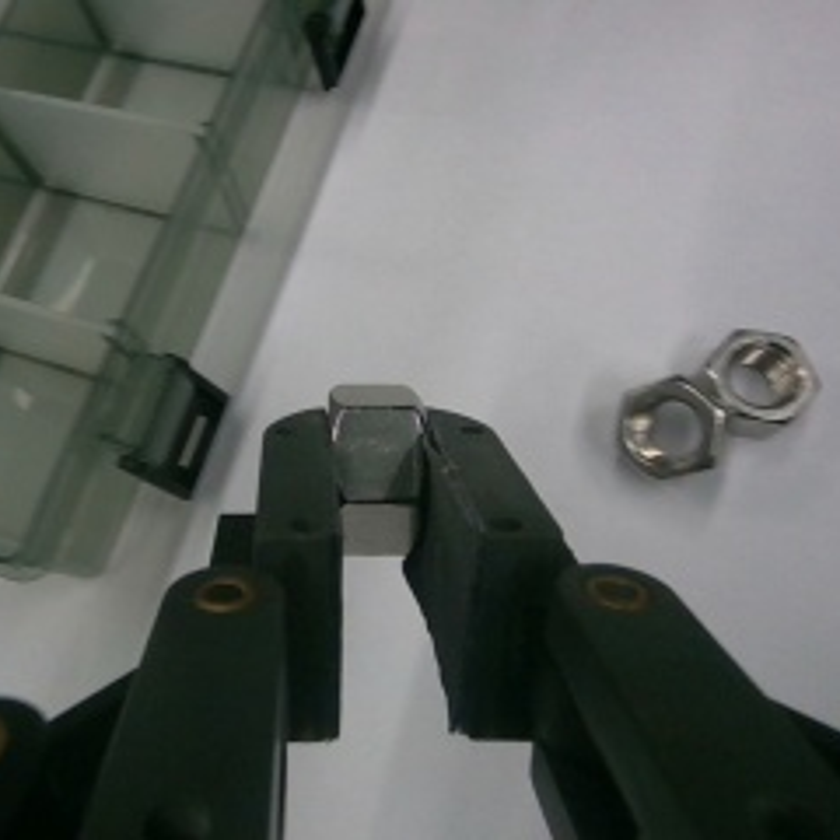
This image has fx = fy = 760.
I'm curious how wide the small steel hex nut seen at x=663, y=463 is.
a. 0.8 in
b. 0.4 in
a
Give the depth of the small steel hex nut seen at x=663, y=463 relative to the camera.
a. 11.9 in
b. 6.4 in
b
